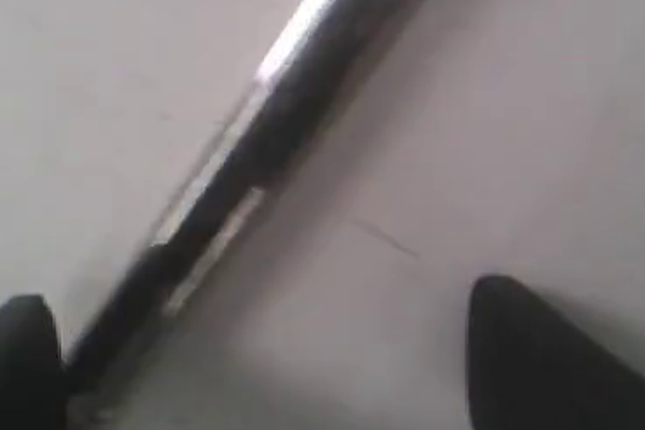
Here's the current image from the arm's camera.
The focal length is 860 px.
### What's the sideways correction so the jaws line up with the knife seen at [338, 11]? (in millimeters)
12 millimetres right

### Measure how far the knife seen at [338, 11] sits above or below the gripper's centerline in the wrist view.
Options: 52 millimetres up | 52 millimetres down
52 millimetres up

### How far forward must the end effector still travel before its fingertips come level with the knife seen at [338, 11]? (in millimeters)
12 millimetres

